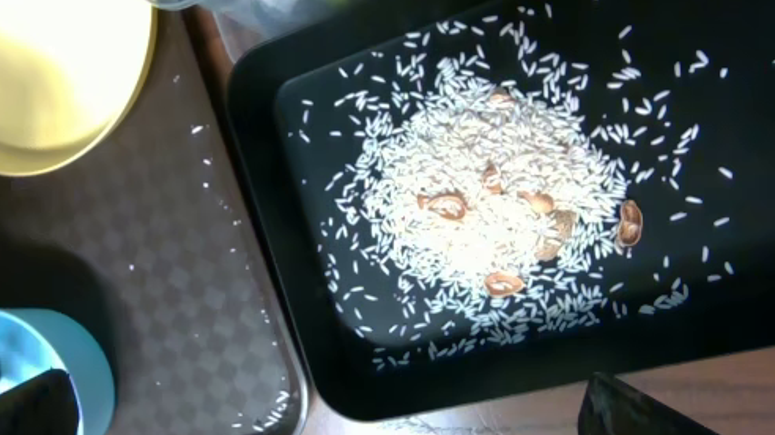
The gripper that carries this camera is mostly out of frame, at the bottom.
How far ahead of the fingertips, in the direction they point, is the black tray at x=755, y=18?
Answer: ~16.6 centimetres
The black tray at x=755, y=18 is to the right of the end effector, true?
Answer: yes
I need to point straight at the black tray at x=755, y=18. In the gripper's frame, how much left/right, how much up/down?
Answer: right: 18.6 centimetres and up: 6.3 centimetres
